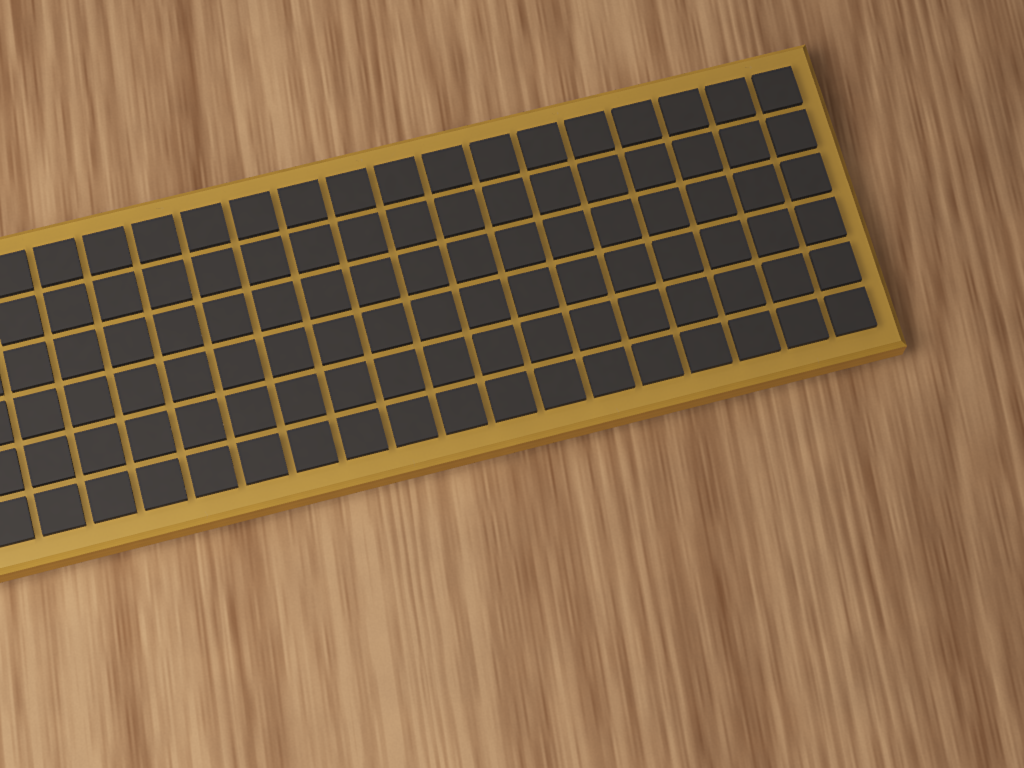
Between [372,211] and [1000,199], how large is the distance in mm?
246

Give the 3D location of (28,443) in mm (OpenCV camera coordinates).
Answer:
(-179, 22, 890)

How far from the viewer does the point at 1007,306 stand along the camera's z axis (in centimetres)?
92.9

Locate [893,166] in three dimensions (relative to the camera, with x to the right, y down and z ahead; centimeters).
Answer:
(15.0, -8.6, 94.6)

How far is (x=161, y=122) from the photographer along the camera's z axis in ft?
3.10

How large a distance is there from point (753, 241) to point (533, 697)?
19.3cm

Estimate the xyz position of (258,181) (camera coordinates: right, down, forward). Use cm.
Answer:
(-9.7, -7.8, 92.4)

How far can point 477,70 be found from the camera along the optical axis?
0.96 meters

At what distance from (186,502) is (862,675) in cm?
25.6

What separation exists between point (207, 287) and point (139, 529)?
0.10m

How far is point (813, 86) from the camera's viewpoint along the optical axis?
0.94 metres

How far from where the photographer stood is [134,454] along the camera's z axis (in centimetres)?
88.6

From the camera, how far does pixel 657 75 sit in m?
0.96

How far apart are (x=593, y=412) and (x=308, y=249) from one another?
125mm

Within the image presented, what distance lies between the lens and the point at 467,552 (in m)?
0.89

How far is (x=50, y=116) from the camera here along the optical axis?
94.6 centimetres

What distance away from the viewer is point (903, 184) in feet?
3.10

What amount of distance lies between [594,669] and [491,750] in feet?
0.16
